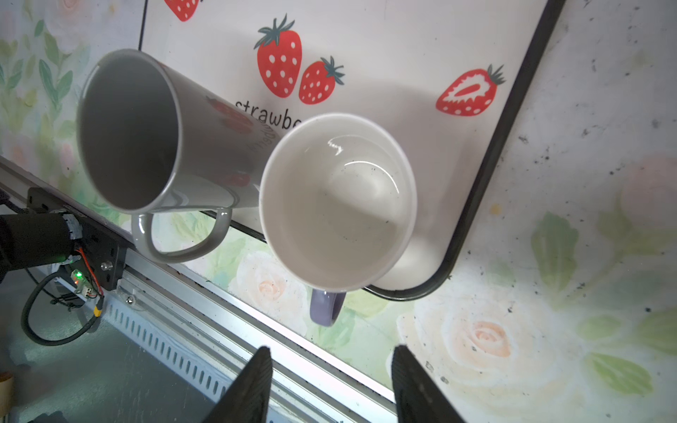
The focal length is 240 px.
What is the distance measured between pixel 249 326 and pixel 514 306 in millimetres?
247

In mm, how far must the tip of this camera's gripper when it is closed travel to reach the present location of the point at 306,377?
179

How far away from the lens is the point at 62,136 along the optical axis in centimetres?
32.9

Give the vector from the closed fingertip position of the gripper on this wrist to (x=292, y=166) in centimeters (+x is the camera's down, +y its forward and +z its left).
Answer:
(-8.3, 4.9, 2.3)

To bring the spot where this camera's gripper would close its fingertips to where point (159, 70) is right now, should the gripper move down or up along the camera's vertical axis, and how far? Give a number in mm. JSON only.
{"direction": "up", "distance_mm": 122}

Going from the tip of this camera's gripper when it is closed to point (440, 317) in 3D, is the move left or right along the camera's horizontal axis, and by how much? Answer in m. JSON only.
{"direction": "right", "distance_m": 0.092}

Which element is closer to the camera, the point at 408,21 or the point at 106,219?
the point at 408,21

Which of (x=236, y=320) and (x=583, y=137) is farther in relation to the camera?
(x=236, y=320)

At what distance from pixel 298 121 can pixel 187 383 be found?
31.8 centimetres

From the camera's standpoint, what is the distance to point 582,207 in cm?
16.3

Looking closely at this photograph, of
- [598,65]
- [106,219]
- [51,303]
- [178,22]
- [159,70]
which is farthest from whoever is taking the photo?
[51,303]

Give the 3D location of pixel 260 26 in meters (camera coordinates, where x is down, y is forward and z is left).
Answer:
(-0.173, 0.222, 0.067)

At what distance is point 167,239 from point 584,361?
15.88 inches

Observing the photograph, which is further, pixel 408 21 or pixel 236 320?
pixel 236 320

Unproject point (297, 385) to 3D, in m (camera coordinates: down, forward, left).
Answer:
(0.157, 0.246, 0.035)

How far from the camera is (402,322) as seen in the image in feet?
0.680

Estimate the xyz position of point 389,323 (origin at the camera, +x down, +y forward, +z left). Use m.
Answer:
(0.083, 0.211, -0.052)

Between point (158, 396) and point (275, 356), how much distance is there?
0.639 ft

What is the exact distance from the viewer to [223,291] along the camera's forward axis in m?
0.266

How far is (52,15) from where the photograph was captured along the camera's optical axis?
31.3 centimetres

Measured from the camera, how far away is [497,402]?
0.190 m

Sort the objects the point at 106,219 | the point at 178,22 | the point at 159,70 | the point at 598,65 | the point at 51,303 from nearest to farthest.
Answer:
the point at 159,70 → the point at 598,65 → the point at 178,22 → the point at 106,219 → the point at 51,303

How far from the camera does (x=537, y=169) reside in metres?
0.169

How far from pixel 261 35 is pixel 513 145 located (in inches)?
9.15

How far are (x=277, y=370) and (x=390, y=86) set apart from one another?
278 mm

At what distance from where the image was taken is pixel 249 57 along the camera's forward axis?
22.8cm

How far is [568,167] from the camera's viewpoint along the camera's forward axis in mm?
163
